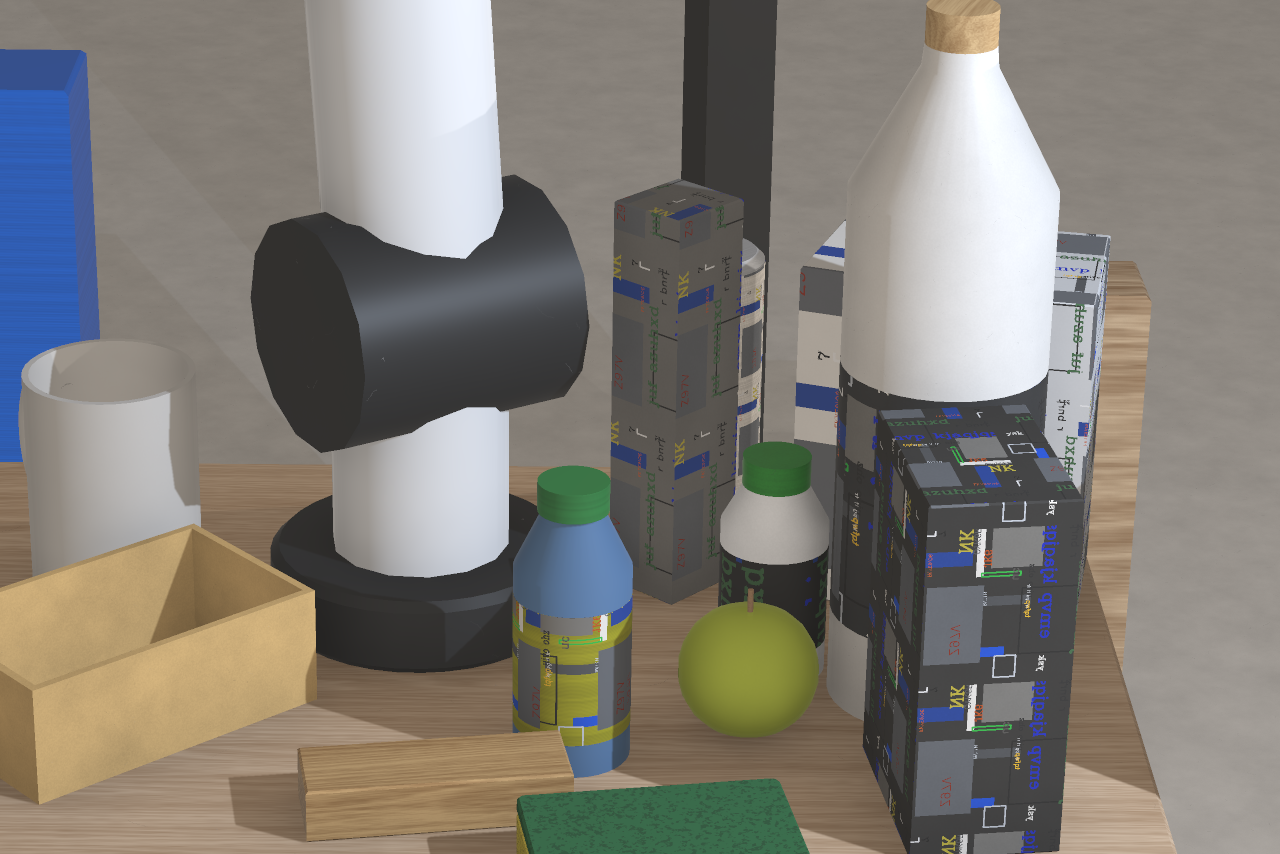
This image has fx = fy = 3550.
Does point [1197, 147] or the block near [426, 783] sit farther from the camera?
point [1197, 147]
Give me the direct distance from the bottle near [777, 538] to point [403, 422]. Answer in m. Just the number.
0.17
What's the range from the camera to the bottle near [777, 538]? Answer in m. Just the number.
1.53
